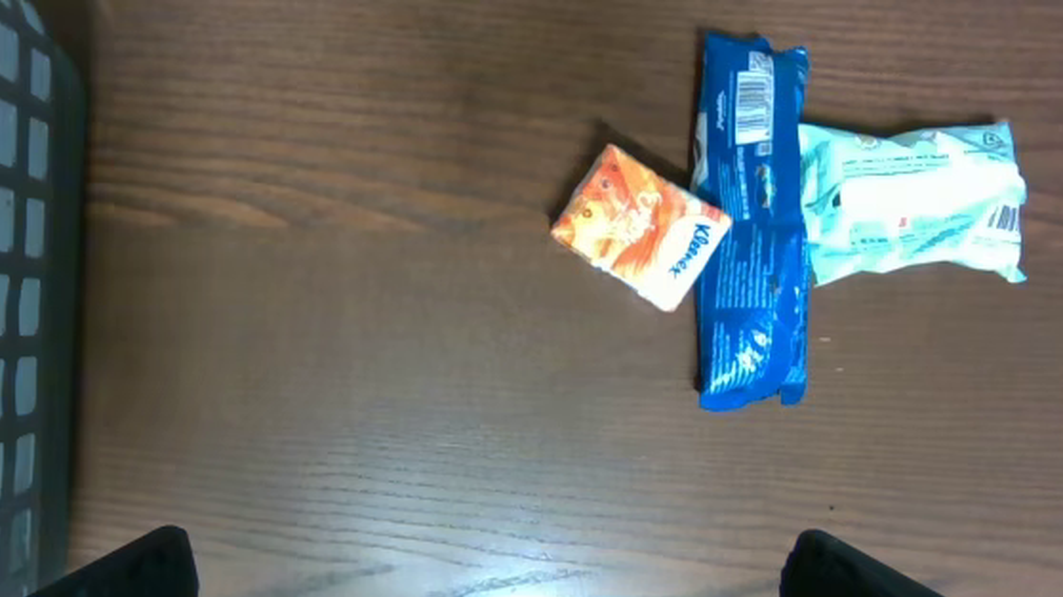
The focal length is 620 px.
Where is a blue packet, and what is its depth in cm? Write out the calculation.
Position in the image: (753, 287)
Opposite edges: (751, 41), (751, 401)
Span in the image = 401 - 41 = 360 px
Real span ~ 18.0 cm
Distance from the camera = focal length * real span / span in the image = 620 * 18.0 / 360 = 31.0 cm
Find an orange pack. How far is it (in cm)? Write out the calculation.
Position in the image: (646, 231)
Opposite edges: (579, 187), (702, 267)
Span in the image = sqrt((702 - 579)**2 + (267 - 187)**2) = 147 px
Real span ~ 7.2 cm
Distance from the camera = focal length * real span / span in the image = 620 * 7.2 / 147 = 30.4 cm
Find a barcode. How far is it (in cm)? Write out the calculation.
Position in the image: (753, 88)
Opposite edges: (754, 73), (754, 142)
Span in the image = 142 - 73 = 69 px
Real span ~ 3.4 cm
Distance from the camera = focal length * real span / span in the image = 620 * 3.4 / 69 = 30.6 cm
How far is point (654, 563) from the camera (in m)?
0.33
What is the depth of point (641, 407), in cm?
33.1
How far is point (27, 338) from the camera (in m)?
0.28
